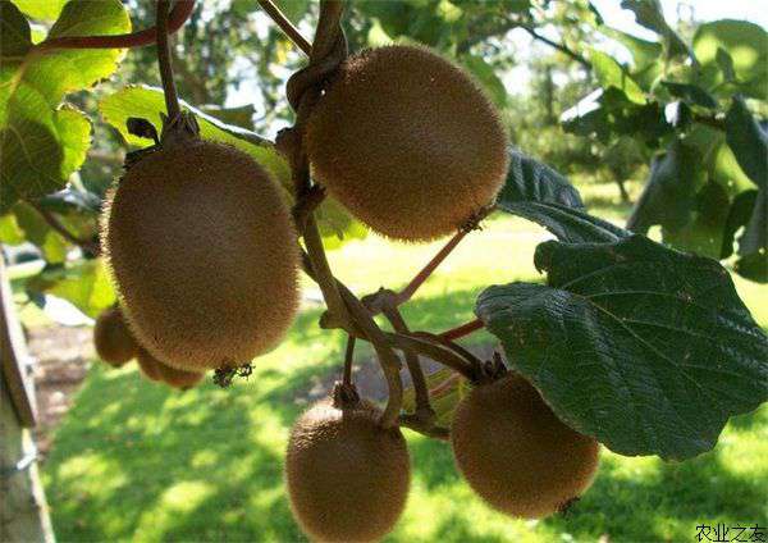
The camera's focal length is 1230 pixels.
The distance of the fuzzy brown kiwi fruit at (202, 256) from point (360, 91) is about 6.9 centimetres.
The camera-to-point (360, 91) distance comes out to 36.0 centimetres.
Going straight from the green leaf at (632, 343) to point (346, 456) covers 11.1 centimetres.
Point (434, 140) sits 35.7 centimetres from the camera.
